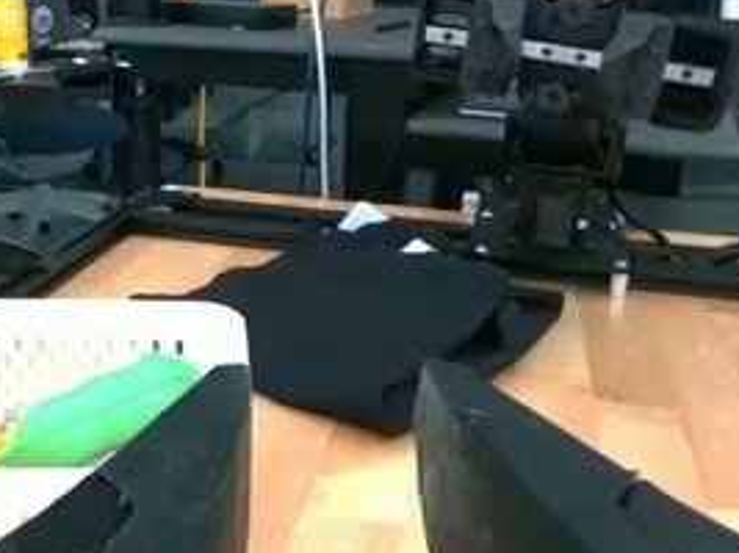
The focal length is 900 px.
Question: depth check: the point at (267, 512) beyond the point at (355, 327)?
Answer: no

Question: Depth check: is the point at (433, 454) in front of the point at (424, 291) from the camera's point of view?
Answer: yes

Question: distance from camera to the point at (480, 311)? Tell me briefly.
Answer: The depth of the point at (480, 311) is 0.605 m.

